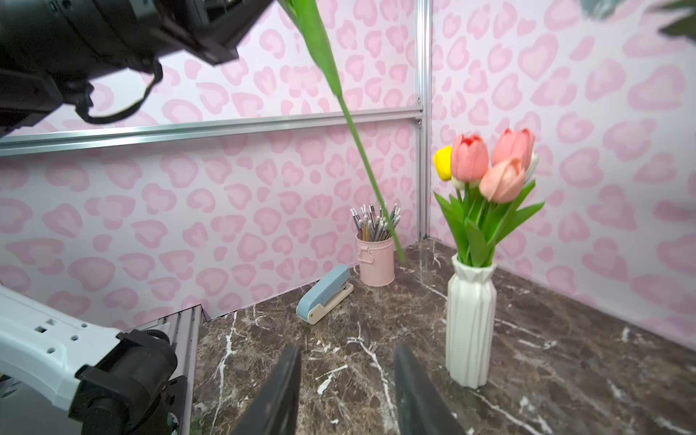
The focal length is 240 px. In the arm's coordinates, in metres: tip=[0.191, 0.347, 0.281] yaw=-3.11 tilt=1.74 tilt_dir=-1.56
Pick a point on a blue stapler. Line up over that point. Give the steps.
Blue stapler: pixel (326, 294)
Spot straight below the gripper: below the picture
Gap right in the picture ≈ -0.069 m
Gap up in the picture ≈ 0.383 m
Picture right, in the arm's axes = (cos(yaw), sin(yaw)) = (cos(-3.11), sin(-3.11)) = (-1.000, -0.032)
Picture up, in the arm's axes = (-sin(yaw), cos(yaw)) = (0.032, -1.000)
Move = gap right * picture right + gap up * picture up = -0.069 * (-1.000, -0.032) + 0.383 * (0.032, -1.000) = (0.081, -0.381) m
New position = tip + move = (0.191, 0.347) + (0.081, -0.381) = (0.272, -0.034) m
Length of the move = sqrt(0.081^2 + (-0.381)^2) = 0.390 m
Lined up already (within 0.02 m)? 0.390 >= 0.02, so no
